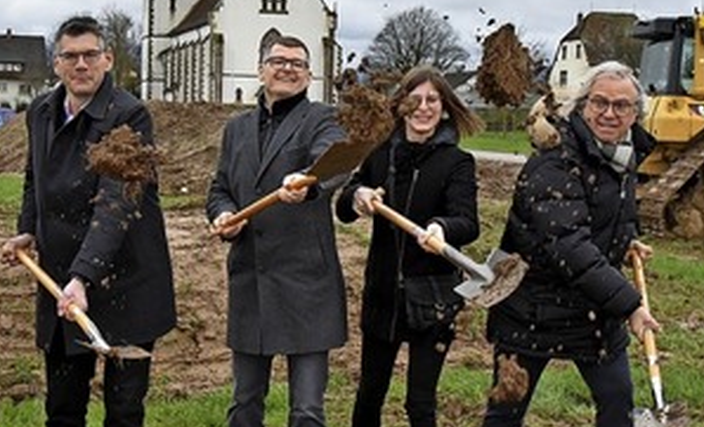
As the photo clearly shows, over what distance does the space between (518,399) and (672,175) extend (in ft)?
39.9

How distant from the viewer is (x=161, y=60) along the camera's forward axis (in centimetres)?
7431

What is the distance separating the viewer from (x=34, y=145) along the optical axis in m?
5.62

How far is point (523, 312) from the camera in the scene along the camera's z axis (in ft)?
19.3

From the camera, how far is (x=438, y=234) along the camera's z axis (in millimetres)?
5649

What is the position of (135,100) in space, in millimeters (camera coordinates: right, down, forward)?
(-869, -456, 5621)

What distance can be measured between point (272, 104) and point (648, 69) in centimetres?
1378

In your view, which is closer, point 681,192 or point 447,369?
point 447,369

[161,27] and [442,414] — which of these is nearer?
[442,414]

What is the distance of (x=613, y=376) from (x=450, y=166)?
1.11 metres

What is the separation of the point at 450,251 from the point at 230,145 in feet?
3.60

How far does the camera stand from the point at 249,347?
580 centimetres

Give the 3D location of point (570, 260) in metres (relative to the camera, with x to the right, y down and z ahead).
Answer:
(0.88, 0.19, 5.73)

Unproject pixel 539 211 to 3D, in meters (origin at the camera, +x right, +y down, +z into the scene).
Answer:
(0.77, -0.01, 5.81)

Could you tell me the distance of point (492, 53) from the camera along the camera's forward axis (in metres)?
7.45

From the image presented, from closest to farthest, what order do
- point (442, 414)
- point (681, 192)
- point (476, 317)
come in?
point (442, 414) < point (476, 317) < point (681, 192)

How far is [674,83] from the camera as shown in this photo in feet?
59.8

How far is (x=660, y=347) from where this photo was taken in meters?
10.5

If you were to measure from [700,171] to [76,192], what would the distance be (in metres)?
13.2

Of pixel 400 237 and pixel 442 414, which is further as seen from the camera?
pixel 442 414

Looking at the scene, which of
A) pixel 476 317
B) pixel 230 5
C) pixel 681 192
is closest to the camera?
pixel 476 317

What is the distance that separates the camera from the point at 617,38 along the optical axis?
150 ft

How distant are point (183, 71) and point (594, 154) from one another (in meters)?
65.4
